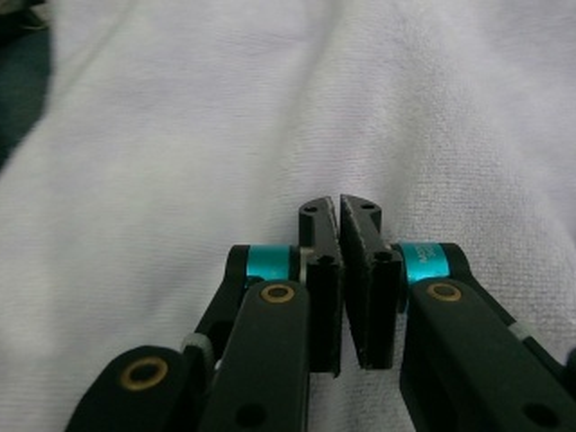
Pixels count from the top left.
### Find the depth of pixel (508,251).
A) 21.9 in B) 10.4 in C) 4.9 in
C

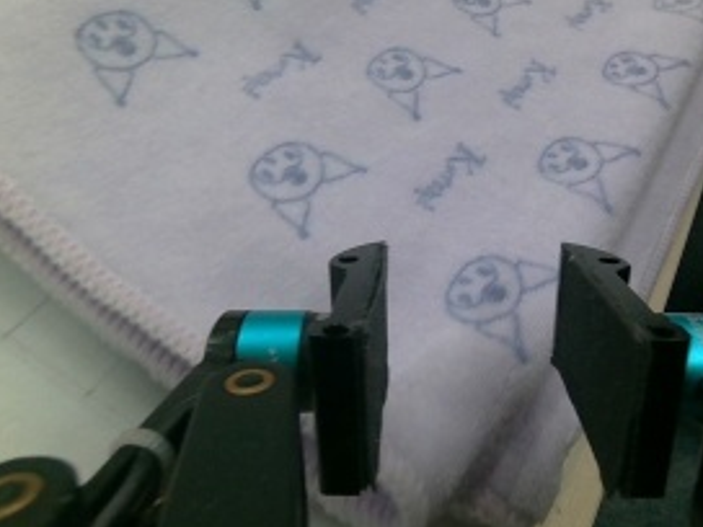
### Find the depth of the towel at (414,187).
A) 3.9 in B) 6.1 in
B

